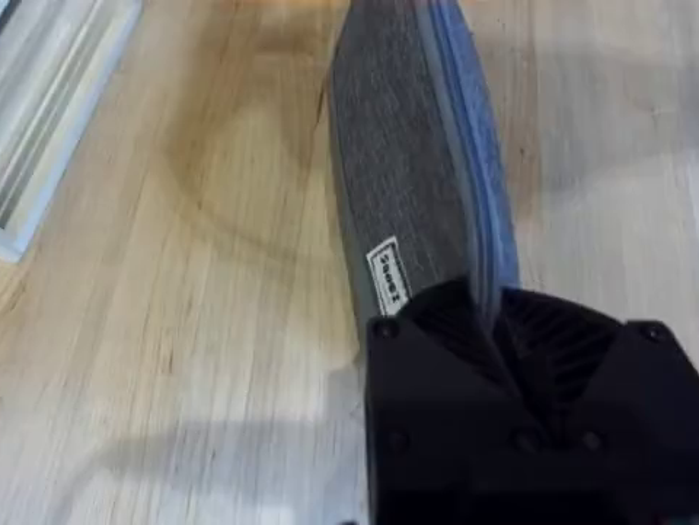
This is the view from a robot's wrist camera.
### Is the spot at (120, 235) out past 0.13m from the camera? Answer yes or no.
Yes

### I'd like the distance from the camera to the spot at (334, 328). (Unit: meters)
~0.278m

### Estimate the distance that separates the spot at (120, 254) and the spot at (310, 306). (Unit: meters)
~0.107m

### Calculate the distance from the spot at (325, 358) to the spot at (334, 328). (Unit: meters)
~0.016m

